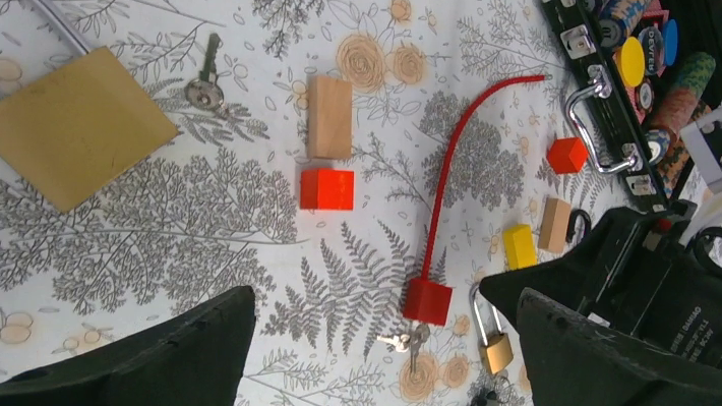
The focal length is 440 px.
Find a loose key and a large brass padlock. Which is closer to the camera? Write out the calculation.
Loose key: pixel (204, 82), depth ≈ 24.1 cm
Large brass padlock: pixel (72, 123), depth ≈ 19.7 cm
Compare the depths: 19.7 < 24.1
Closer to the camera: large brass padlock
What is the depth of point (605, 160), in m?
0.48
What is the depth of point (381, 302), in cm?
32.2
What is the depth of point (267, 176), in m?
0.27
